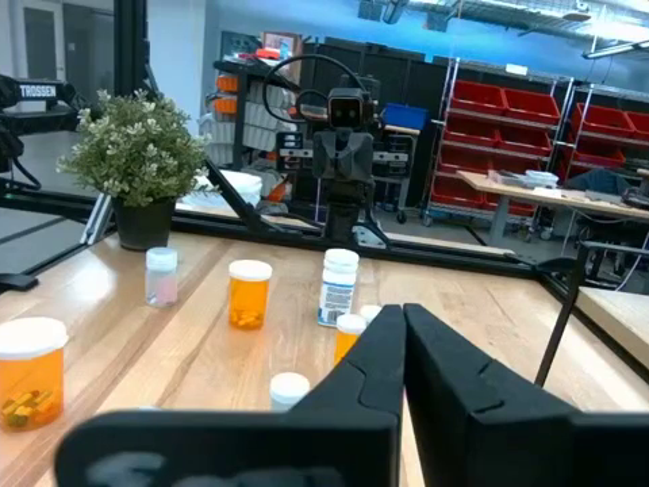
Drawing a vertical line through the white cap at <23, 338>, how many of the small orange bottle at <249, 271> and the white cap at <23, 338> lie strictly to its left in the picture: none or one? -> none
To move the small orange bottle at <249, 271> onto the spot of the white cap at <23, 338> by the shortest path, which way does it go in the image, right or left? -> left
